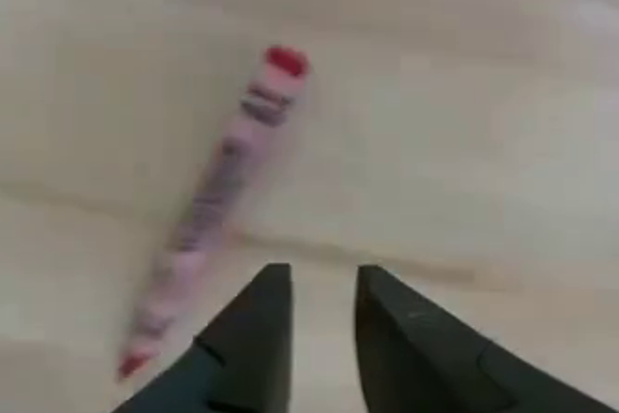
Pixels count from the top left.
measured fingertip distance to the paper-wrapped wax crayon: 4.2 cm
